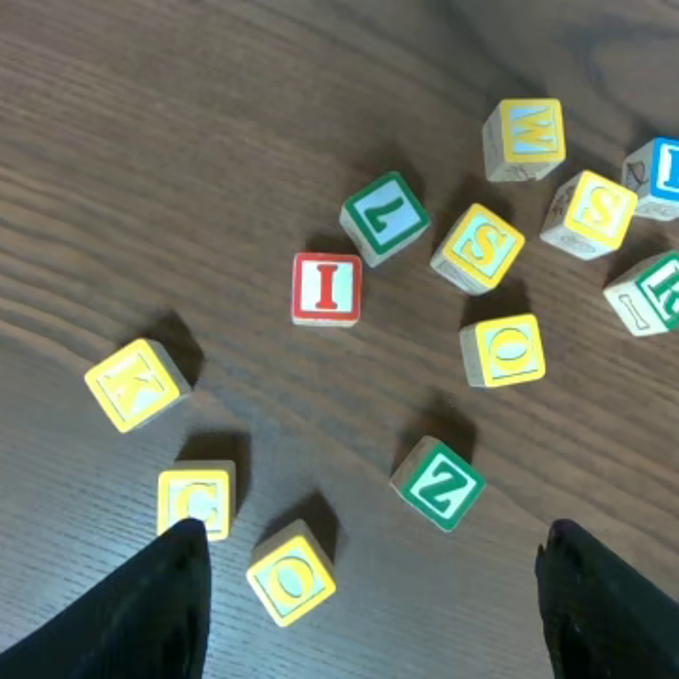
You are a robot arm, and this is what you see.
Depth of the yellow wooden cube at (136,383) from the viewer?
[a] 10.2 inches
[b] 19.2 inches
[c] 5.5 inches
[d] 2.9 inches
Answer: a
If I'm looking through this camera, how far away is the block at (293,583)?
[a] 4.8 inches
[b] 10.4 inches
Answer: b
how wide the yellow wooden cube at (136,383) is?
[a] 2.5 inches
[b] 4.7 inches
[c] 1.3 inches
Answer: c
Please compute the straight-line distance between the yellow wooden cube at (136,383) and the block at (293,583).
[a] 2.5 inches
[b] 4.3 inches
Answer: b
